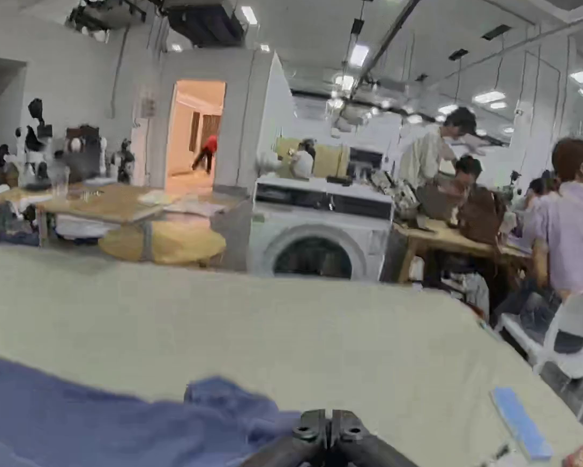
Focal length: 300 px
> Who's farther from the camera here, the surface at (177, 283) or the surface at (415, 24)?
The surface at (415, 24).
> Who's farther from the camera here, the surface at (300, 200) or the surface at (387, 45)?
The surface at (387, 45).
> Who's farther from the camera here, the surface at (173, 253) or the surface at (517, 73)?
The surface at (517, 73).
